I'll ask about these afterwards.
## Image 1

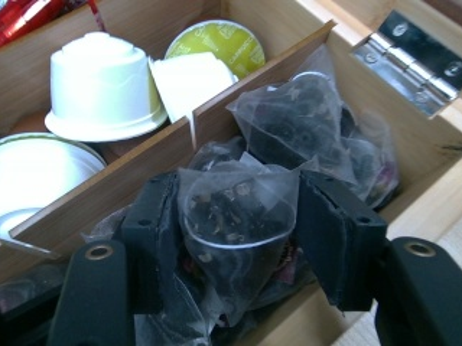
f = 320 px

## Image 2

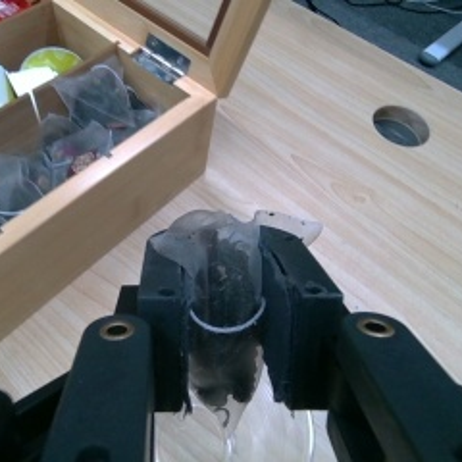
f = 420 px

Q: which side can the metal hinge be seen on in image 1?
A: right
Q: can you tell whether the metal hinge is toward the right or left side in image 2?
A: left
